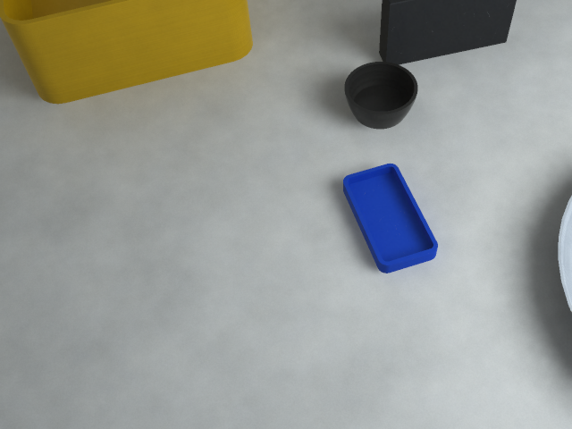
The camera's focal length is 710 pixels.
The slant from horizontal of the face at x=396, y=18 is 90 degrees.
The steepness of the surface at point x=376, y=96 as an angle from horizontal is 0 degrees.
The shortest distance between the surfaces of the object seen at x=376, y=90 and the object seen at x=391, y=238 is 4 cm.
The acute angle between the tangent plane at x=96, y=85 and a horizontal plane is 90 degrees.
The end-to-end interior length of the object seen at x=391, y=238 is 8 cm.
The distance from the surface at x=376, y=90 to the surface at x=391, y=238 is 14 cm.
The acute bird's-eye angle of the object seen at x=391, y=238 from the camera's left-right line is 73 degrees.
